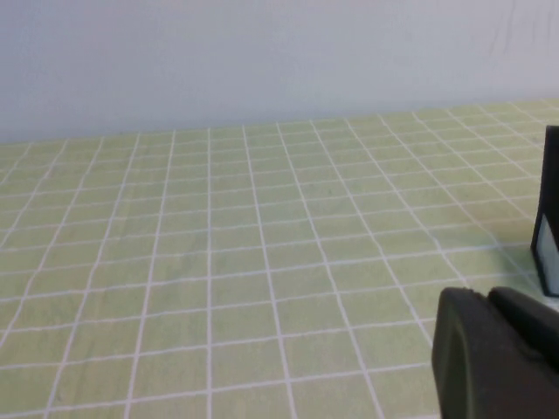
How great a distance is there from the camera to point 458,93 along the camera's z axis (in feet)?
2.649

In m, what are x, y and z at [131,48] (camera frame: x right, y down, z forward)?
(-0.199, -0.232, 0.730)

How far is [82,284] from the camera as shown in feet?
1.542

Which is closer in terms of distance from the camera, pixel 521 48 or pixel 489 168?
pixel 489 168

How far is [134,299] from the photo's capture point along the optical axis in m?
0.446

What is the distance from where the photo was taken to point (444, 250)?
0.491 meters

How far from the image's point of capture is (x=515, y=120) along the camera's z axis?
2.509 ft

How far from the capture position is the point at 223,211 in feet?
1.881

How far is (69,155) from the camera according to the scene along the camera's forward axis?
74.1 cm

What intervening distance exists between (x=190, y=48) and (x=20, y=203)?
0.308 metres

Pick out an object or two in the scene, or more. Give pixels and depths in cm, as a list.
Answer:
- case (549, 223): 40.8 cm

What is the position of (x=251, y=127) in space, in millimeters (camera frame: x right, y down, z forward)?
(-36, -135, 799)

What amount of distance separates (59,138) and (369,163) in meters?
0.462

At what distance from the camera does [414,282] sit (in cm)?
45.1

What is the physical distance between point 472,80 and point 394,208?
34.9cm

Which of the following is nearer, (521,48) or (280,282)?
(280,282)

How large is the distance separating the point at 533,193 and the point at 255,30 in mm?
417

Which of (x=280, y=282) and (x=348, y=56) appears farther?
(x=348, y=56)
